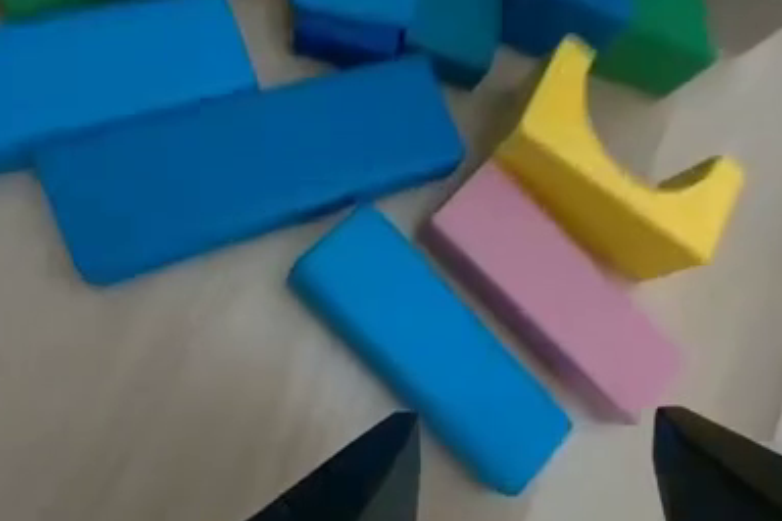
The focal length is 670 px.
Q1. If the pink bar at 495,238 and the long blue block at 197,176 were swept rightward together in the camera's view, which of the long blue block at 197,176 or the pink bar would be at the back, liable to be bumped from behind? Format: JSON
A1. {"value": "the long blue block"}

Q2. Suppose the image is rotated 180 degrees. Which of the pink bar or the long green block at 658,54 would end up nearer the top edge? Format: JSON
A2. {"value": "the pink bar"}

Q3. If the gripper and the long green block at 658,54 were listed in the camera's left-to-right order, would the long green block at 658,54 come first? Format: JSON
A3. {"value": "no"}

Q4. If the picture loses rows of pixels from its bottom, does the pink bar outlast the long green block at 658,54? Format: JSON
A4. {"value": "no"}

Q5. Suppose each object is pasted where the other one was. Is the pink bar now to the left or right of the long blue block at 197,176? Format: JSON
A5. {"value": "left"}

